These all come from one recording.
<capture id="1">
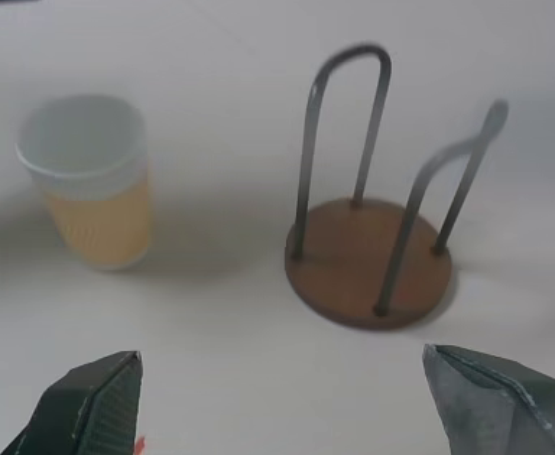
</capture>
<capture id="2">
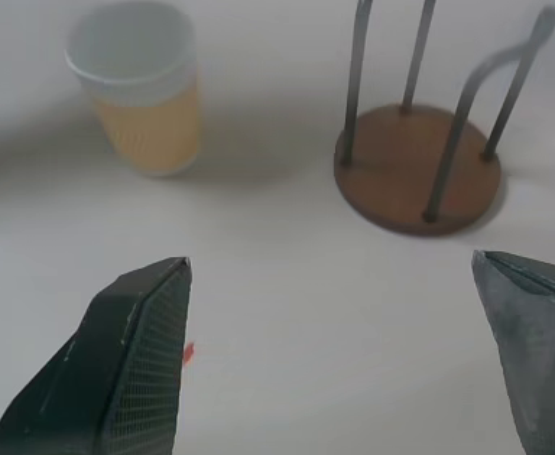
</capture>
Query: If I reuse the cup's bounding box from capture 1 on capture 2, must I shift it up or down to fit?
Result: Up.
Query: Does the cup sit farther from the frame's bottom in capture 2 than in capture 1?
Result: Yes.
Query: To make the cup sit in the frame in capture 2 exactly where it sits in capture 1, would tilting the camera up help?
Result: Yes.
